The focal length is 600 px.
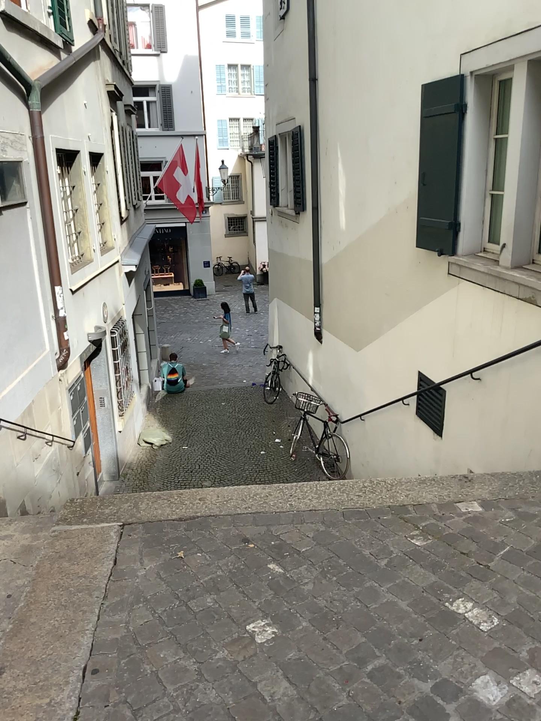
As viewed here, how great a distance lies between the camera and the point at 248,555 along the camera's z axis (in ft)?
8.35

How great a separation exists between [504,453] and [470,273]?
1.40 meters

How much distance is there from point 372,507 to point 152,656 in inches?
50.1

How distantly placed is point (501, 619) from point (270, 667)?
2.70 feet

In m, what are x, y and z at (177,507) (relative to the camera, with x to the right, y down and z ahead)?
(-0.45, 0.76, 2.96)

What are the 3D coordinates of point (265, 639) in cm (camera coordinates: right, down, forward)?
(-2, 98, 204)

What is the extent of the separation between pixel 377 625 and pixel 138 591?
919 mm

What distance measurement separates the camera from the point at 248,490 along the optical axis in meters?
3.09

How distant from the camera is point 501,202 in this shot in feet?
14.1

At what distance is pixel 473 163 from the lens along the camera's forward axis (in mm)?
4391

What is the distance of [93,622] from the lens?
217 centimetres

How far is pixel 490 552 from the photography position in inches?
97.0

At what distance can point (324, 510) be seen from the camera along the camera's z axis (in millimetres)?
2871

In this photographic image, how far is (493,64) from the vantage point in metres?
4.11

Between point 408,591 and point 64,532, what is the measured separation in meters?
1.55

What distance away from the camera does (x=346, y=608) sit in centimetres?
218

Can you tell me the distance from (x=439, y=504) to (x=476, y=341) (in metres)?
2.05

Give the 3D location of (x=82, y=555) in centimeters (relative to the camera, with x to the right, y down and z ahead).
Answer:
(-80, 86, 256)
